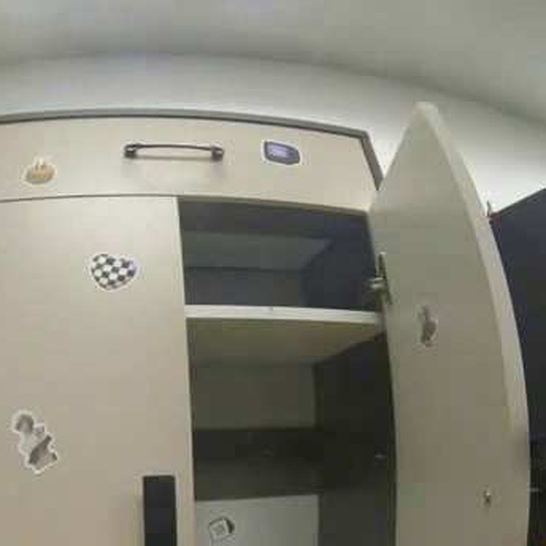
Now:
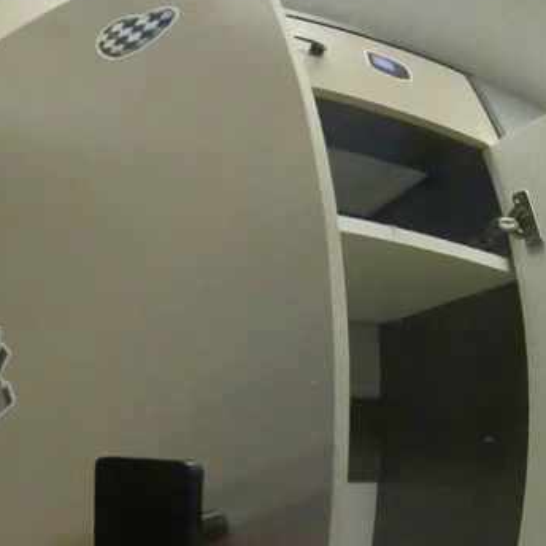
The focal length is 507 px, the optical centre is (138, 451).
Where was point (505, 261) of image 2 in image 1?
[374, 314]
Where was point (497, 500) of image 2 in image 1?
[379, 494]
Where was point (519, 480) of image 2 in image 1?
[389, 479]
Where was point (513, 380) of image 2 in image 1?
[382, 410]
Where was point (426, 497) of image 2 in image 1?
[342, 494]
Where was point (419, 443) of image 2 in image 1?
[336, 455]
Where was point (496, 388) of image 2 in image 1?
[373, 416]
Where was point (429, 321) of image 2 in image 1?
[337, 366]
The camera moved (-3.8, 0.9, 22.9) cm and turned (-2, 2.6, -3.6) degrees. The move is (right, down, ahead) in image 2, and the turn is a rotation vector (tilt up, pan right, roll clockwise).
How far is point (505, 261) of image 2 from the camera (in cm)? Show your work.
In image 1: (374, 314)
Lens distortion: too large to triangulate
Depth ≈ 29.8 cm
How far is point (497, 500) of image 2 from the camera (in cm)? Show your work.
In image 1: (379, 494)
Lens distortion: too large to triangulate
Depth ≈ 34.4 cm
